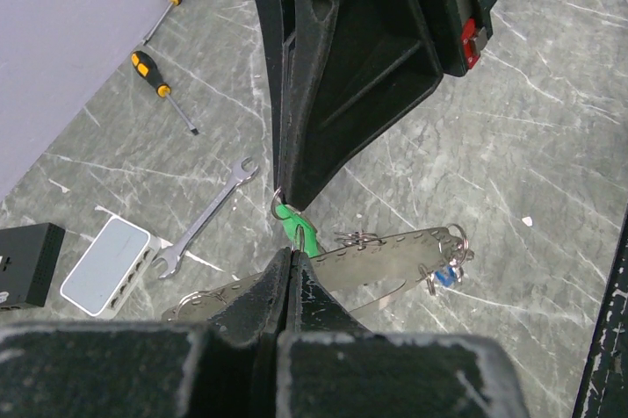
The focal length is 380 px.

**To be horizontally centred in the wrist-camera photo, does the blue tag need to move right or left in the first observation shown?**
left

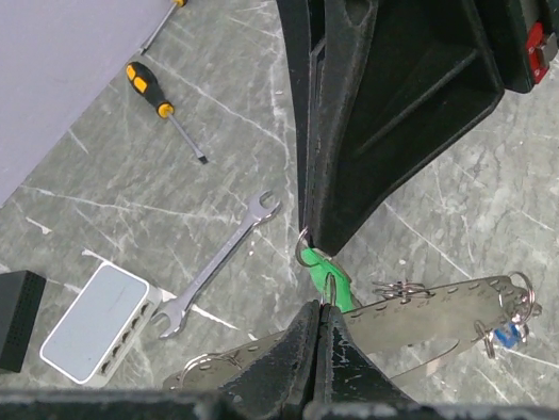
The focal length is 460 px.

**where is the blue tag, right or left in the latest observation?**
right

